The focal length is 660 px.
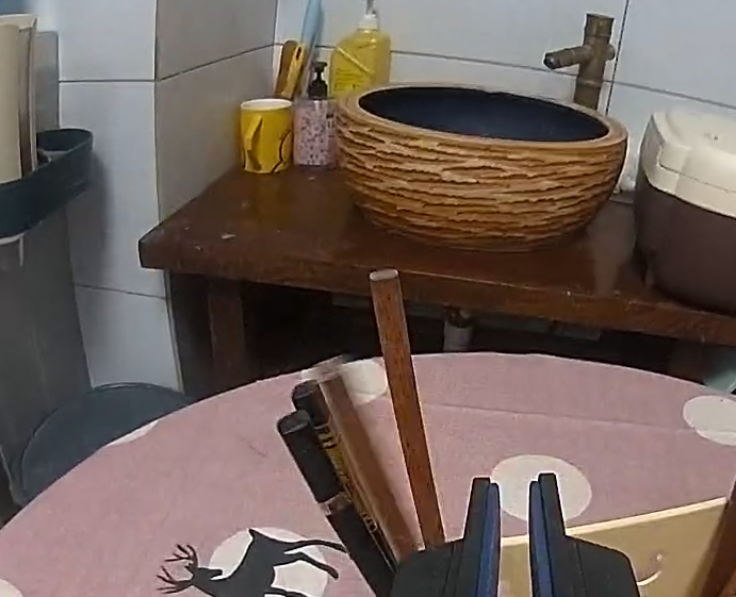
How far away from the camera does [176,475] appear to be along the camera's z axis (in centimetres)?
42.4

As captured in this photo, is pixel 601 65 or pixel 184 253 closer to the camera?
pixel 184 253

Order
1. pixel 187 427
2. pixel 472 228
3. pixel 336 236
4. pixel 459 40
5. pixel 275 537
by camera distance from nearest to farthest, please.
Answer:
1. pixel 275 537
2. pixel 187 427
3. pixel 472 228
4. pixel 336 236
5. pixel 459 40

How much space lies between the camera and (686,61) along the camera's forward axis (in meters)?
0.949

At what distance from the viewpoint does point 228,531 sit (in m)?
0.384

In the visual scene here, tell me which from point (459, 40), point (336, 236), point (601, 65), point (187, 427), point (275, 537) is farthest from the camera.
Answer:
point (459, 40)

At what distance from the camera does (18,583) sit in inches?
13.00

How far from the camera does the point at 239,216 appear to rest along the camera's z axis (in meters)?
0.843

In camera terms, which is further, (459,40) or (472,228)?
(459,40)

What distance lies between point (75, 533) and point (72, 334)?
24.41 inches

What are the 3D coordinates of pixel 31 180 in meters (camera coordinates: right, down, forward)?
(-0.371, -0.127, 0.635)

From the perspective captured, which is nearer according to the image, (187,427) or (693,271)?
(187,427)

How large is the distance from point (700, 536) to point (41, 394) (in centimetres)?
87.7

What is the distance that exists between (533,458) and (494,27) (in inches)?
31.32

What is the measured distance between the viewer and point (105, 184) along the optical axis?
827 mm

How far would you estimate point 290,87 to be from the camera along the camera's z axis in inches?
41.13

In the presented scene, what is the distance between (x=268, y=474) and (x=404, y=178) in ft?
1.316

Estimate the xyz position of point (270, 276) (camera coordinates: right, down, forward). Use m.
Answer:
(-0.115, -0.026, 0.757)

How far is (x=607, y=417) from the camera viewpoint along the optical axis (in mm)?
487

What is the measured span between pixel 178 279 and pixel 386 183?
0.334 meters

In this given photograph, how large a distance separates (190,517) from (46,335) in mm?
584

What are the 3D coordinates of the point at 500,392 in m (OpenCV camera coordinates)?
(0.106, 0.076, 0.518)

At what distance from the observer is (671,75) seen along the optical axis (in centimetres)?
96.7
